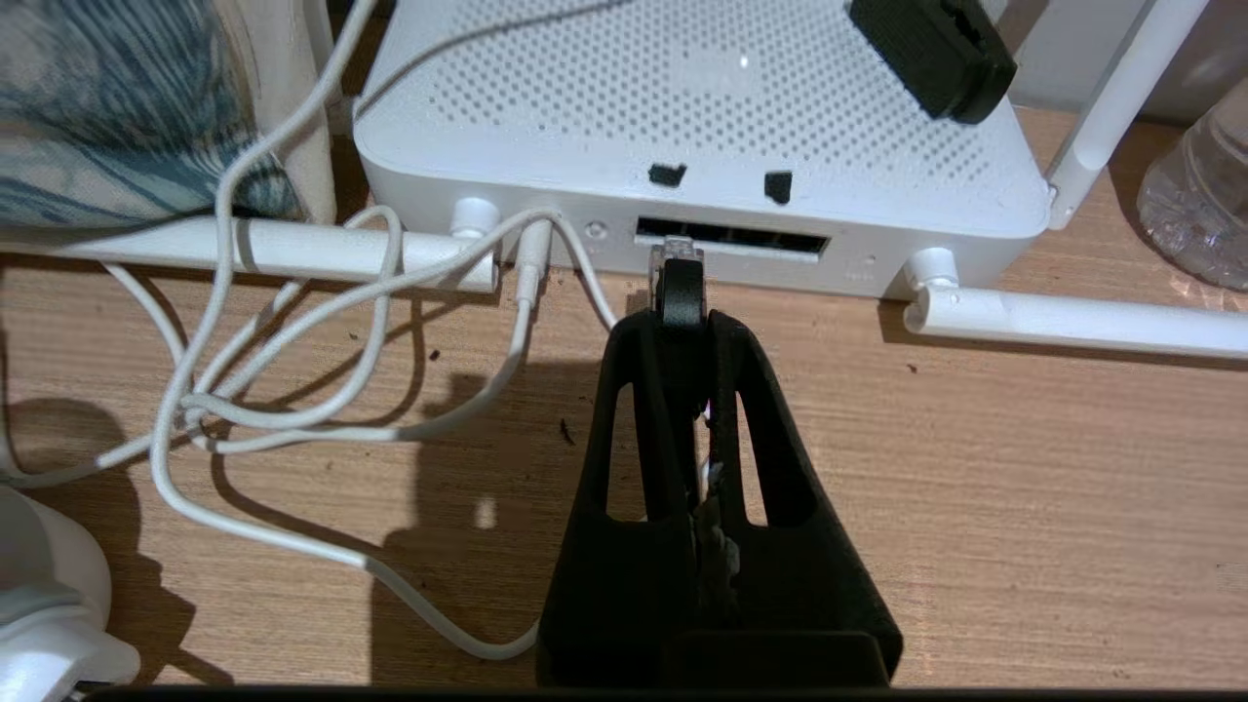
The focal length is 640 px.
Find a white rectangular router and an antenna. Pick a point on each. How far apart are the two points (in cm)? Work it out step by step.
White rectangular router: at (534, 98), depth ≈ 18.1 cm
Antenna: at (1068, 174), depth ≈ 19.6 cm
Offset in the image plane ≈ 16.3 cm
Depth offset = 19.6 − 18.1 = 1.5 cm
Straight-line distance = √(offset in the image plane² + depth offset²) = √(16.3² + 1.5²) = 16.4 cm
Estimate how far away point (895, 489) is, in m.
0.173
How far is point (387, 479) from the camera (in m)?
0.161
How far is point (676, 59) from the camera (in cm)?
19.5
